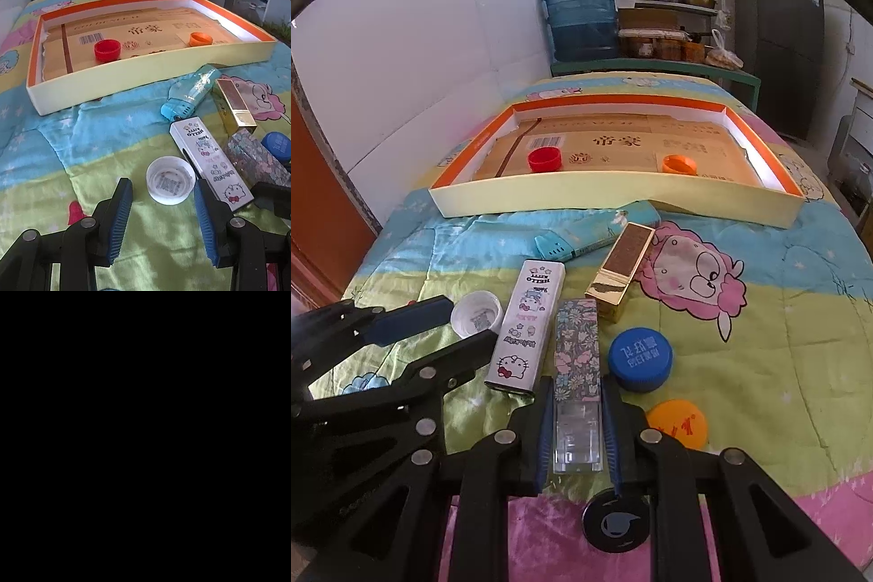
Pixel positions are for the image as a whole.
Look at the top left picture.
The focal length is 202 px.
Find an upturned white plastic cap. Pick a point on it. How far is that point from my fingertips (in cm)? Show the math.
Where the fingertips would meet: at (164, 184), depth ≈ 13.1 cm
Upturned white plastic cap: at (170, 184), depth ≈ 12.5 cm
Ahead = object depth - fingertip depth = 12.5 - 13.1 = -0.6 cm
Right of the fingertips ≈ 0.4 cm
Down from the fingertips ≈ -0.2 cm
Distance = sqrt(ahead^2 + right^2 + down^2) = sqrt((-0.6)^2 + 0.4^2 + (-0.2)^2) = 0.7 cm
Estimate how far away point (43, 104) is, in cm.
14.9
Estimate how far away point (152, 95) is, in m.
0.183
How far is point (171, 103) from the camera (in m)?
0.164
